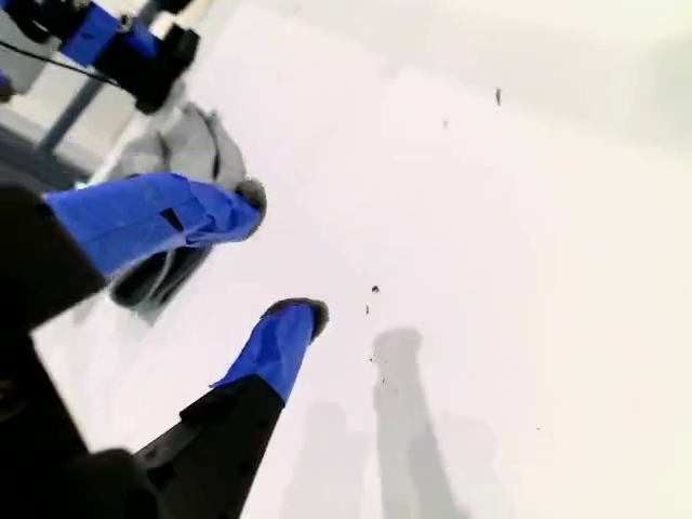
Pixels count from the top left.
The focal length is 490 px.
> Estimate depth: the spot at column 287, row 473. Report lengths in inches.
7.2
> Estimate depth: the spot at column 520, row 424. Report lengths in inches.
5.1
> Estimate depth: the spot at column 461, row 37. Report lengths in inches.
8.1
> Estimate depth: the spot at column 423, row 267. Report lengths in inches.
6.9
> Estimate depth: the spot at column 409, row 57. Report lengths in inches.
9.0
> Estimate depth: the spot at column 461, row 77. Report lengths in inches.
7.8
